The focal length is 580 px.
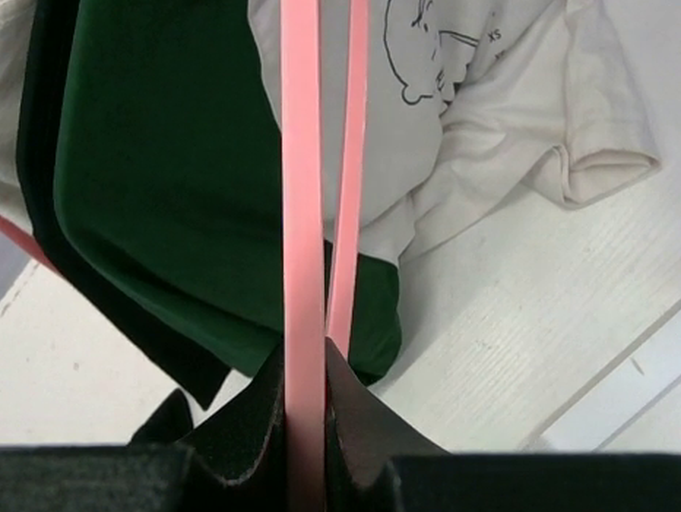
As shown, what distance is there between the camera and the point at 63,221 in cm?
23.0

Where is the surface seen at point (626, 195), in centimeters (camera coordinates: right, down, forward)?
(20.6, -4.4, 42.4)

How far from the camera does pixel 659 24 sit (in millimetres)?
440

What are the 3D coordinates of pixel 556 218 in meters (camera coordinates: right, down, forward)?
(0.162, -0.028, 0.441)

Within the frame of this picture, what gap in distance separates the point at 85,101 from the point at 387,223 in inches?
9.52

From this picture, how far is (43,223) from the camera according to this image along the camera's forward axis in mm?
247

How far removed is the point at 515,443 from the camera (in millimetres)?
416

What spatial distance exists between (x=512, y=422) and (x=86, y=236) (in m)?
0.322

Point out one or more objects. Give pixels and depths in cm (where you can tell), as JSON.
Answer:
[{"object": "hanger", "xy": [301, 204]}, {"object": "green shirt", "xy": [170, 132], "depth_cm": 26.6}]

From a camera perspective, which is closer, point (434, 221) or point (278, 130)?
point (278, 130)

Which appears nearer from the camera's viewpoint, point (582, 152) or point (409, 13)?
point (409, 13)

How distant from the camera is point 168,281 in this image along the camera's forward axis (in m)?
0.293

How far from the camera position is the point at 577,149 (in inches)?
16.48

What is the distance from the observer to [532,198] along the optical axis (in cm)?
45.1

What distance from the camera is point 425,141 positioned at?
41.8 cm

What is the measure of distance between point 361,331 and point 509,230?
0.145m

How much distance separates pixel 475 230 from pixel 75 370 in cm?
45.3

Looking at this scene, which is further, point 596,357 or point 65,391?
point 65,391
